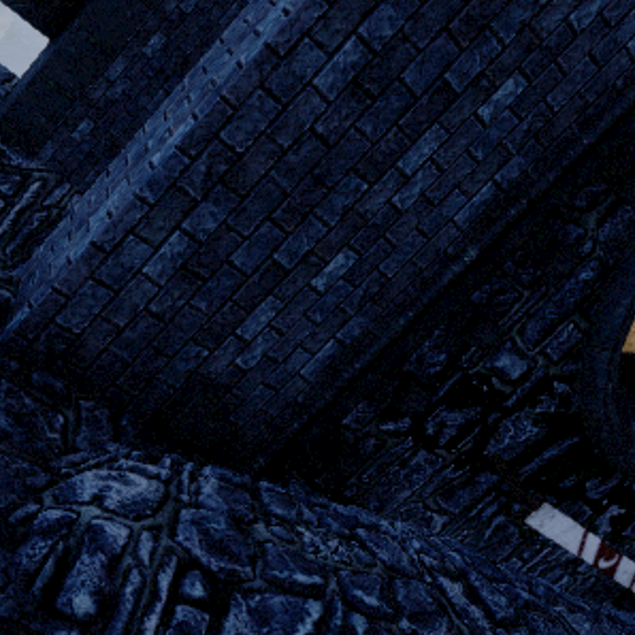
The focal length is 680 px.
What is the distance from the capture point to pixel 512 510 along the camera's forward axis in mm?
8858

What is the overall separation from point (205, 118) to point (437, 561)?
409 cm

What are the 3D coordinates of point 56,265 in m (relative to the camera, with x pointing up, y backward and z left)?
(0.41, -5.08, 1.96)

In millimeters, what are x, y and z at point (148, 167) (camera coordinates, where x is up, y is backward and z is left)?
(1077, -4733, 1202)

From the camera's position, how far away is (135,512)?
4.27 m

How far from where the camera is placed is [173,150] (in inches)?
184

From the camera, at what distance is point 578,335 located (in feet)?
24.6

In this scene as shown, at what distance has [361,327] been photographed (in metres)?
5.98

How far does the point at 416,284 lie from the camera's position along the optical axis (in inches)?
232

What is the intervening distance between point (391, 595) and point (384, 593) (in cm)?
18

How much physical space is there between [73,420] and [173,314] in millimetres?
1076

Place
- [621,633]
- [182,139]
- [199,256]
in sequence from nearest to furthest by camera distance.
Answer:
[182,139] < [199,256] < [621,633]

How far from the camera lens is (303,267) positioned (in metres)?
5.48

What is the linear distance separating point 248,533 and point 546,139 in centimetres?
376

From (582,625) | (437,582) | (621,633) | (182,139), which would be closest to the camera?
(182,139)

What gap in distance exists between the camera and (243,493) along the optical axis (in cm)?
510

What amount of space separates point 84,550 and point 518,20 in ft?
14.9

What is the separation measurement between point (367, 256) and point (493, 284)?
1.78 m

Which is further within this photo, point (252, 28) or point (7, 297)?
point (7, 297)

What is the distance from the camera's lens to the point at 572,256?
260 inches

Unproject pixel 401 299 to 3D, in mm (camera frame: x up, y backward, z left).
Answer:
(179, -5933, -726)

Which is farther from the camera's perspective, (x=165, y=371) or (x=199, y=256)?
(x=165, y=371)

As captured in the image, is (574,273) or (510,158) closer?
(510,158)
